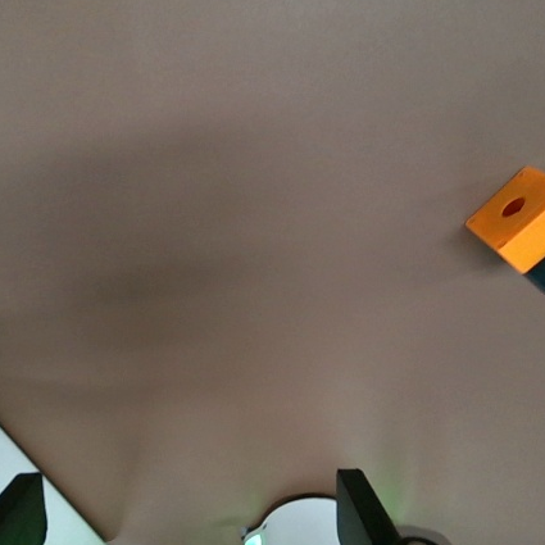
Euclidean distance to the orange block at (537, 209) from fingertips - 38 cm
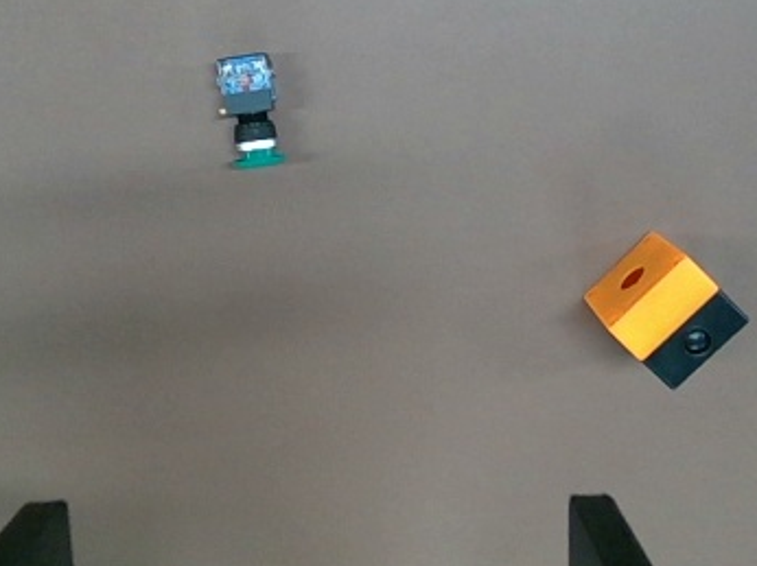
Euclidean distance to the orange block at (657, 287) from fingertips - 44 cm
